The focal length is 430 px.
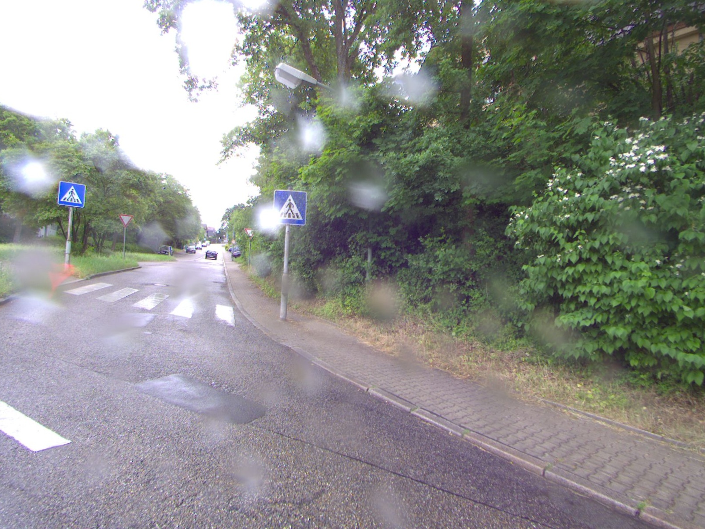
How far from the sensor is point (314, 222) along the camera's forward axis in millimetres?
12654

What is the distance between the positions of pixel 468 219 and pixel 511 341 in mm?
2962

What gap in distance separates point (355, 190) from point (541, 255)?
4.21 m

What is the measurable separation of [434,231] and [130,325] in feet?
23.0

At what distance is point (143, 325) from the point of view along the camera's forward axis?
27.3 feet

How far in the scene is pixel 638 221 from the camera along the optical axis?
17.9 feet

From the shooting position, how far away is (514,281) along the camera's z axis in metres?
8.45

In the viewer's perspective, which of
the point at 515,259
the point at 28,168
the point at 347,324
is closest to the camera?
the point at 515,259

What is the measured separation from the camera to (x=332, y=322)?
10623 millimetres

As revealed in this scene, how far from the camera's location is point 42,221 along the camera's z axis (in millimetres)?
17163

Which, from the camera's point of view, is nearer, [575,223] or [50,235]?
[575,223]

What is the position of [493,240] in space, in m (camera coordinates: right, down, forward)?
(2.61, -0.43, 8.17)

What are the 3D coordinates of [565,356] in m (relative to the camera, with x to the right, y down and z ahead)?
(3.24, 1.35, 6.73)

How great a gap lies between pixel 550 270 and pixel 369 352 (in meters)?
3.32

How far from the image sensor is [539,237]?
696 centimetres

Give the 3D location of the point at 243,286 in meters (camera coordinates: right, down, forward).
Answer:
(-5.22, 1.01, 20.65)

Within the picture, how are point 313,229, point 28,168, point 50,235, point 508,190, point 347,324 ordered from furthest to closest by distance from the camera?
point 50,235 > point 28,168 > point 313,229 > point 347,324 > point 508,190

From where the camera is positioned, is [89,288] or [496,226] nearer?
[496,226]

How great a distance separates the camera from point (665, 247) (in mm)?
5466

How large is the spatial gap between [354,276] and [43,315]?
663 cm

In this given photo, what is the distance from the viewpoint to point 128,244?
198ft

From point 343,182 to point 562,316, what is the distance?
5.23 m

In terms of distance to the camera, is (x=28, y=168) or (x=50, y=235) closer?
(x=28, y=168)
